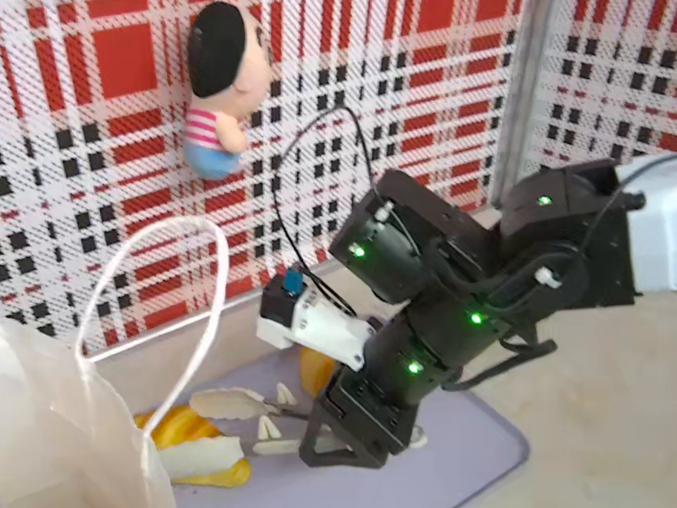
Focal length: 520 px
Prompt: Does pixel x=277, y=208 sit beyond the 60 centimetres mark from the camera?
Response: Yes.

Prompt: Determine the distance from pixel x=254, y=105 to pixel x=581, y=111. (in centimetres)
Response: Close to 61.5 centimetres.

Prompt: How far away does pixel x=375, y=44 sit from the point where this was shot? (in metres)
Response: Maybe 0.785 metres.

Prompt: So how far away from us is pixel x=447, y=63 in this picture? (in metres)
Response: Roughly 0.885 metres.

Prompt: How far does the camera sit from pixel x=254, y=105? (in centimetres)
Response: Roughly 56.3 centimetres.

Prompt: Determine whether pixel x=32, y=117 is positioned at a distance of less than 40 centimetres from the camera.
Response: No.

